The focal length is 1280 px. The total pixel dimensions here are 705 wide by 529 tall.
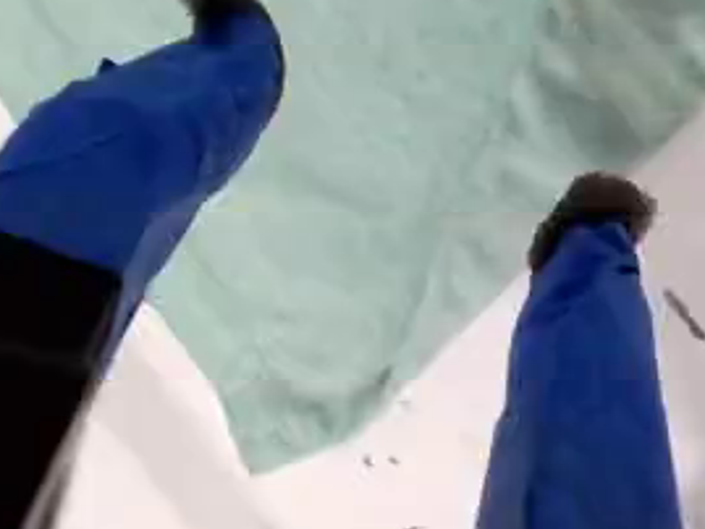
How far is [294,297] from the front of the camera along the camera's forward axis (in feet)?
1.11

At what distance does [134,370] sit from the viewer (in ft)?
1.28

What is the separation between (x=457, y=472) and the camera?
1.163ft

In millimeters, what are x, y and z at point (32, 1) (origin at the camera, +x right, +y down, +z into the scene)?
(-79, -66, 342)

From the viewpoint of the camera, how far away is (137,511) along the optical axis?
0.42m

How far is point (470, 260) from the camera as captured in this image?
31.0 centimetres

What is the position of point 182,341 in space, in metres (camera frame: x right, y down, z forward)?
(-0.047, 0.022, 0.369)

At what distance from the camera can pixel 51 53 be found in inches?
13.66

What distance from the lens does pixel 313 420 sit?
361mm

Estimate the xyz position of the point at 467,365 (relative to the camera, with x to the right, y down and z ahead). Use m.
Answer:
(0.030, 0.026, 0.335)

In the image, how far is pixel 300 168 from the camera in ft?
1.04

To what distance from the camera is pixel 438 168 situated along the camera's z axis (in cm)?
29.9

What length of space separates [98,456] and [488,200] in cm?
17.8

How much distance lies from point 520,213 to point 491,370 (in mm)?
54
